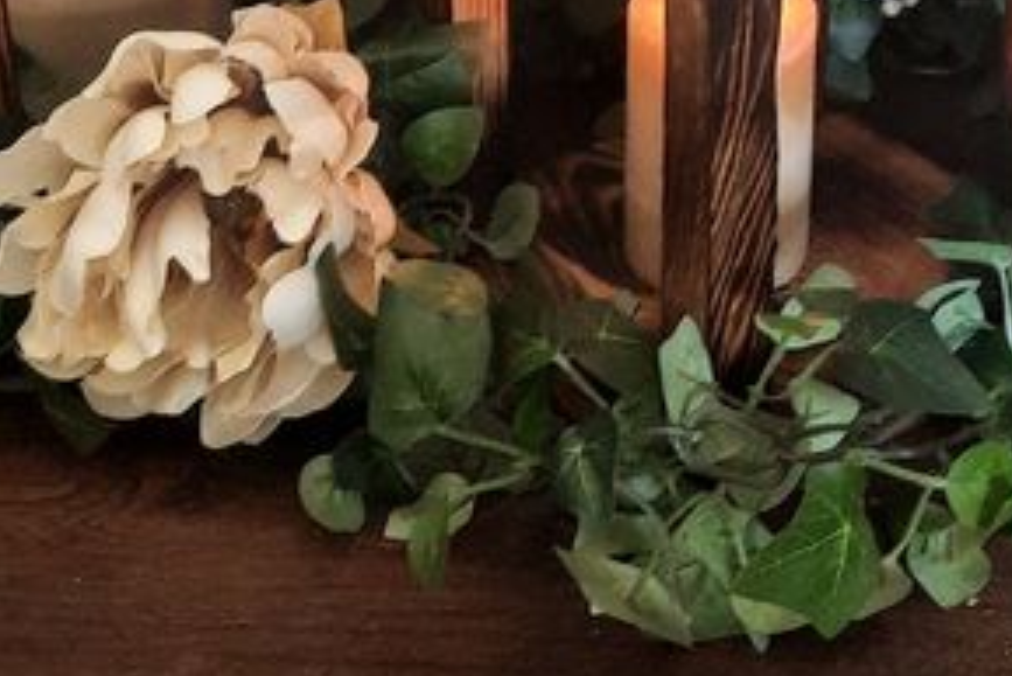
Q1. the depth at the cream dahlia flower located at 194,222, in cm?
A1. 91.0 cm from the camera.

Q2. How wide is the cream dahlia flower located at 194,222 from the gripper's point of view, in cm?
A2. Roughly 11.8 cm.

